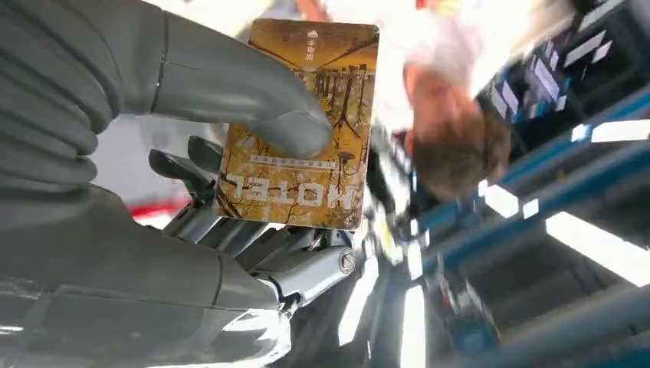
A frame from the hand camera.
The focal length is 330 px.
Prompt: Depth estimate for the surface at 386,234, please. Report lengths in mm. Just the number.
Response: 2112

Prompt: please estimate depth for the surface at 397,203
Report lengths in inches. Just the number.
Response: 79.3

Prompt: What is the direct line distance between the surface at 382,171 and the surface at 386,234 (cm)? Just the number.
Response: 40.4

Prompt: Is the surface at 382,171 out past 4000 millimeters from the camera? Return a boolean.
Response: False

